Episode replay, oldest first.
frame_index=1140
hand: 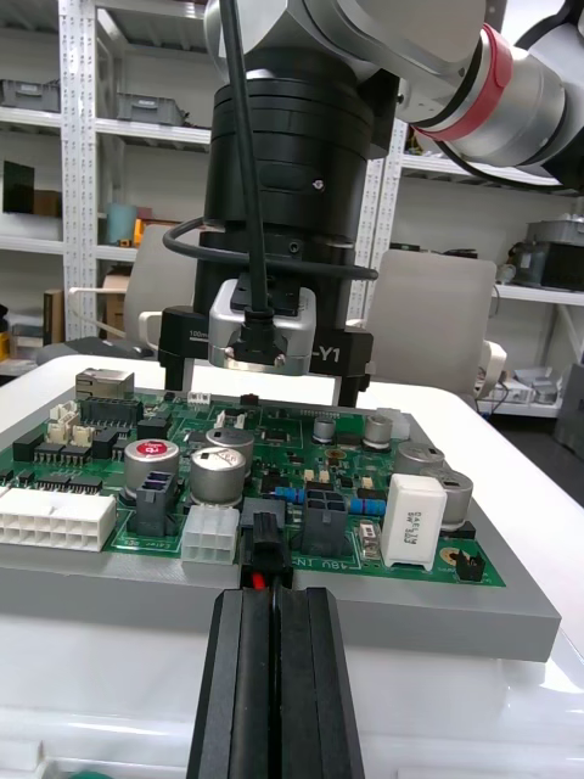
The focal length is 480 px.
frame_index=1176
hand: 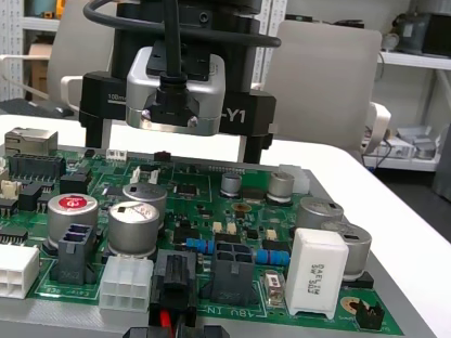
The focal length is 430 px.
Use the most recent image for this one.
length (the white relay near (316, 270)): 2.6 centimetres.
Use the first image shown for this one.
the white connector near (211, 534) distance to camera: 13.2 centimetres.
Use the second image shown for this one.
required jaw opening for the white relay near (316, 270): 1.6 centimetres.
